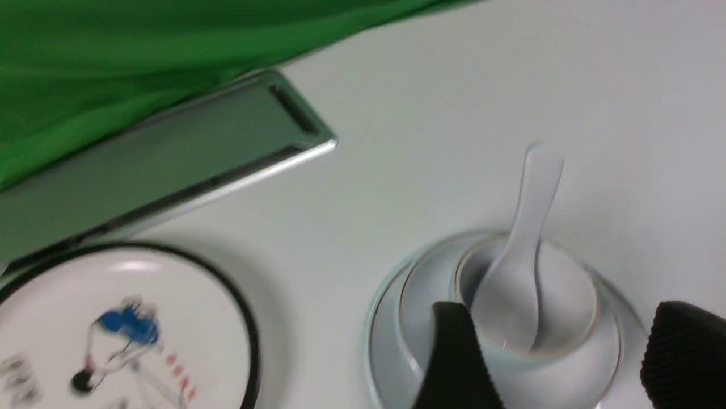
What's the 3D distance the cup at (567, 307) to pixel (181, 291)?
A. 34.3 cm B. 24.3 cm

B

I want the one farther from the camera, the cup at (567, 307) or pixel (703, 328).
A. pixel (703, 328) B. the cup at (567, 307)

B

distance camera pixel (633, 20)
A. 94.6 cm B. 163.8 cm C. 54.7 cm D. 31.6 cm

C

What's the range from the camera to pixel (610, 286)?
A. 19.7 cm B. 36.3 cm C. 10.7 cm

B

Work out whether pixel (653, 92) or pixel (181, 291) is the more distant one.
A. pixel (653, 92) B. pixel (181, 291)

A

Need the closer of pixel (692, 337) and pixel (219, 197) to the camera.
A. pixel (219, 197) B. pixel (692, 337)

B

